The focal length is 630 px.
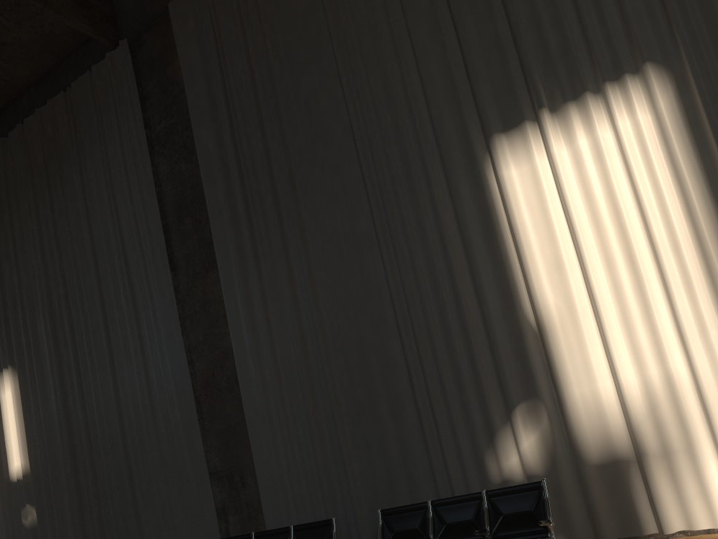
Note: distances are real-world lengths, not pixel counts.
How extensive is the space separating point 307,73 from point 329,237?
86.5 inches

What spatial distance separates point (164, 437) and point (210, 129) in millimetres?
4527

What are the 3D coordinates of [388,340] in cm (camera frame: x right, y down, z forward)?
(35, 83, 745)

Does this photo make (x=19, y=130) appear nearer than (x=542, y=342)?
No

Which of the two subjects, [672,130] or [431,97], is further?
[431,97]

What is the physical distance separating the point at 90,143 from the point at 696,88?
8973mm

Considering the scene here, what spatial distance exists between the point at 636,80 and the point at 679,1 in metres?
0.76

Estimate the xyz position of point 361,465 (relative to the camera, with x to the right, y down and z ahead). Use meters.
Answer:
(0.03, 2.36, 7.42)

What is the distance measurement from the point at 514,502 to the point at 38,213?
31.9ft

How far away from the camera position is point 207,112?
31.2 feet

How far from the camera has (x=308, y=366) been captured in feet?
26.3

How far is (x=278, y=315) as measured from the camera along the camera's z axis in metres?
8.36

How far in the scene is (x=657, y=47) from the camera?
21.2ft

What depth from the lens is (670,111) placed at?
6.26 metres

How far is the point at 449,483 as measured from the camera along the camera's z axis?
6.86 meters

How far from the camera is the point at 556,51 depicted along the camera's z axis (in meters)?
6.94

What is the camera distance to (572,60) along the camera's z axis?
682 cm

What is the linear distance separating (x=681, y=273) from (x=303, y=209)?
455cm

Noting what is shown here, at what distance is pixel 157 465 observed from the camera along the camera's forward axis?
30.1 feet

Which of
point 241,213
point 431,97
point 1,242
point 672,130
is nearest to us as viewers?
point 672,130

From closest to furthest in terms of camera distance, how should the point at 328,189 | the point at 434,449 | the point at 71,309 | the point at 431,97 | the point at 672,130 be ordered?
the point at 672,130
the point at 434,449
the point at 431,97
the point at 328,189
the point at 71,309

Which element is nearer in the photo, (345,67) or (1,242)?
(345,67)

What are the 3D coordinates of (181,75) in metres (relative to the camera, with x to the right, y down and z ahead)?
(-2.71, -2.92, 10.19)
